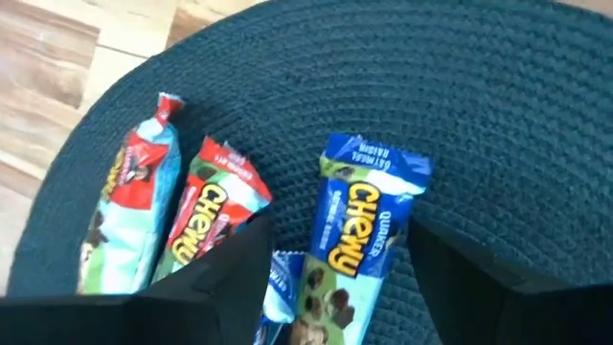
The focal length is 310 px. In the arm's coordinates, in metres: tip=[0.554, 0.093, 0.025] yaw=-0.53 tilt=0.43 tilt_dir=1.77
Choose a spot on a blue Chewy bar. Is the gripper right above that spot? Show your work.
Blue Chewy bar: at (359, 230)
Going straight down, the gripper lands at: (344, 222)
Error right in the picture ~ 0.006 m
Error up in the picture ~ -0.002 m
Picture right, in the arm's axes = (cos(yaw), sin(yaw)) = (cos(-0.53), sin(-0.53)) = (0.863, -0.506)
Picture up, in the arm's axes = (-sin(yaw), cos(yaw)) = (0.506, 0.863)
Move = error right * picture right + error up * picture up = 0.006 * (0.863, -0.506) + (-0.002) * (0.506, 0.863) = (0.004, -0.005) m
Target = tip + move = (0.554, 0.093) + (0.004, -0.005) = (0.558, 0.088) m
Distance to move = sqrt(0.004**2 + (-0.005)**2) = 0.006 m
Lined up (within 0.02 m)? 0.006 < 0.02, so yes
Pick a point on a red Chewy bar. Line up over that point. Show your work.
Red Chewy bar: at (206, 225)
Going straight down, the gripper lands at: (344, 222)
Error right in the picture ~ -0.058 m
Error up in the picture ~ -0.005 m
Picture right, in the arm's axes = (cos(yaw), sin(yaw)) = (cos(-0.53), sin(-0.53)) = (0.863, -0.506)
Picture up, in the arm's axes = (-sin(yaw), cos(yaw)) = (0.506, 0.863)
Move = error right * picture right + error up * picture up = -0.058 * (0.863, -0.506) + (-0.005) * (0.506, 0.863) = (-0.053, 0.025) m
Target = tip + move = (0.554, 0.093) + (-0.053, 0.025) = (0.501, 0.118) m
Distance to move = sqrt((-0.053)**2 + 0.025**2) = 0.059 m
Lined up before moving (within 0.02 m)? 0.059 >= 0.02, so no
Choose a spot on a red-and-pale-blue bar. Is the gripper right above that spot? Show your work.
Red-and-pale-blue bar: at (129, 205)
Going straight down, the gripper lands at: (344, 222)
Error right in the picture ~ -0.095 m
Error up in the picture ~ 0.002 m
Picture right, in the arm's axes = (cos(yaw), sin(yaw)) = (cos(-0.53), sin(-0.53)) = (0.863, -0.506)
Picture up, in the arm's axes = (-sin(yaw), cos(yaw)) = (0.506, 0.863)
Move = error right * picture right + error up * picture up = -0.095 * (0.863, -0.506) + 0.002 * (0.506, 0.863) = (-0.081, 0.050) m
Target = tip + move = (0.554, 0.093) + (-0.081, 0.050) = (0.473, 0.143) m
Distance to move = sqrt((-0.081)**2 + 0.050**2) = 0.095 m
Lined up (within 0.02 m)? 0.095 >= 0.02, so no
